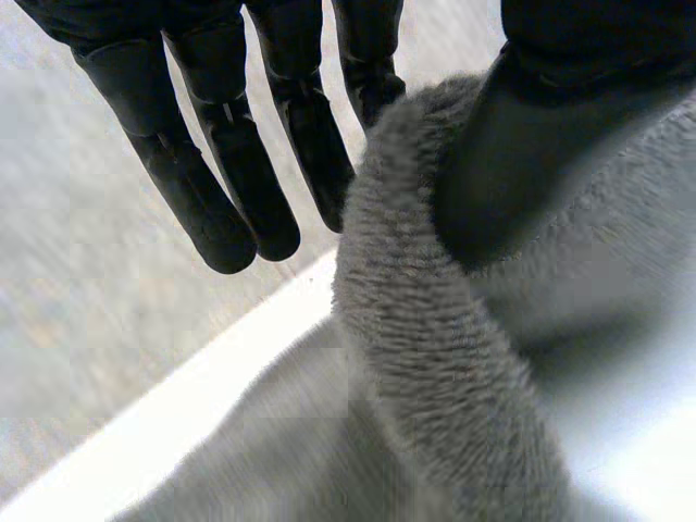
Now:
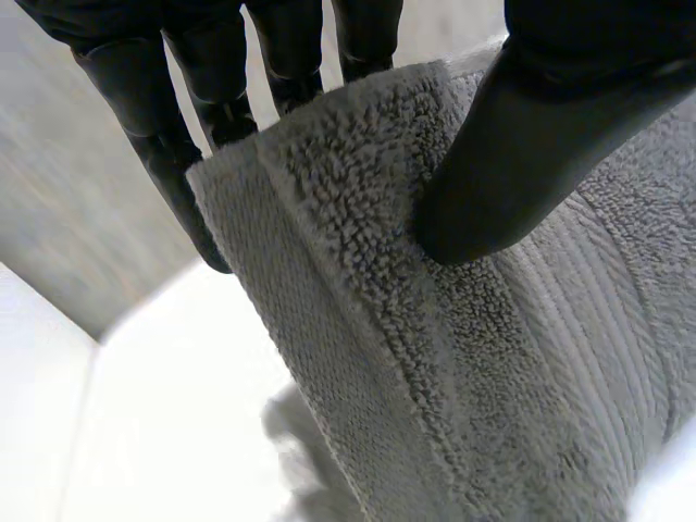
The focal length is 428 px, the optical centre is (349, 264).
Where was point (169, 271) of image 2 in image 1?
[37, 466]
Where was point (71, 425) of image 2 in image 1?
out of view
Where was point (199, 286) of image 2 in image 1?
[58, 491]
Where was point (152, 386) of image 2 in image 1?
out of view
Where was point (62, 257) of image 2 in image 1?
out of view
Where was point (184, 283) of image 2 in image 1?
[48, 484]
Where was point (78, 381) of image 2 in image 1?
out of view
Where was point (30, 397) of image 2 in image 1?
out of view
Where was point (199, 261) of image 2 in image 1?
[78, 450]
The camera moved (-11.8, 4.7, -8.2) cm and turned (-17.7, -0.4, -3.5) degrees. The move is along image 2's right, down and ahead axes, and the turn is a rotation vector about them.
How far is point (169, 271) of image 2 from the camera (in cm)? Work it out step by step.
Match in image 1: (37, 466)
Lens distortion: small
Without the rotation = (37, 466) rotated by (17.7, 0.4, 3.5) degrees = (60, 303)
Disparity in x = 60 - 169 = -109 px
Pixels from centre = 60 - 349 = -289 px
Depth = (focal length * move right - pixels from centre * move ahead) / disparity = (428 * (-11.8) - (-289) * (-8.2)) / (-109) = (-5050.4 - 2369.8) / (-109) = -7420.2 / (-109) = 68.1 cm
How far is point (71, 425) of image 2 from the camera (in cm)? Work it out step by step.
Match in image 1: out of view, so can't triangulate
Depth ~ 47.1 cm
